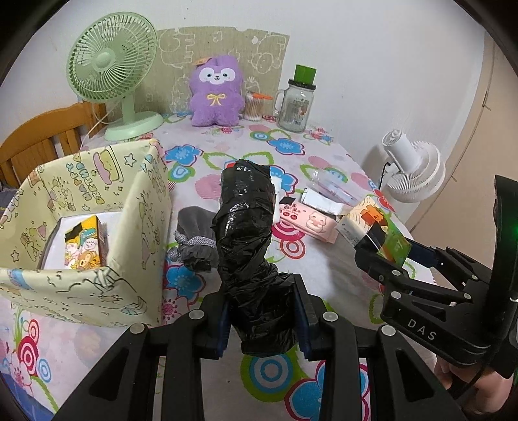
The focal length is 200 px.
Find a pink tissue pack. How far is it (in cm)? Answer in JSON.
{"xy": [308, 220], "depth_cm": 24.6}
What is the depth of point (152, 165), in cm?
14.7
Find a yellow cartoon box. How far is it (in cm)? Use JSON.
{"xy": [142, 207], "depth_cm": 12.0}
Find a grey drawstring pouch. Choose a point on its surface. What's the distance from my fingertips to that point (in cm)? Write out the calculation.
Where the fingertips would meet: pixel (260, 278), depth ≈ 13.1 cm
Grey drawstring pouch: pixel (194, 236), depth ≈ 16.6 cm
Forward = object depth - fingertip depth = 16.6 - 13.1 = 3.5 cm
Right of the fingertips ≈ -5.7 cm
Down from the fingertips ≈ -2.5 cm
Total distance = √(forward² + right² + down²) = √(3.5² + (-5.7)² + (-2.5)²) = 7.1 cm
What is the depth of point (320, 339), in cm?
6.7
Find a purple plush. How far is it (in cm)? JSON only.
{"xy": [215, 91], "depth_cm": 38.5}
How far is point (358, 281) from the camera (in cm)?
20.6
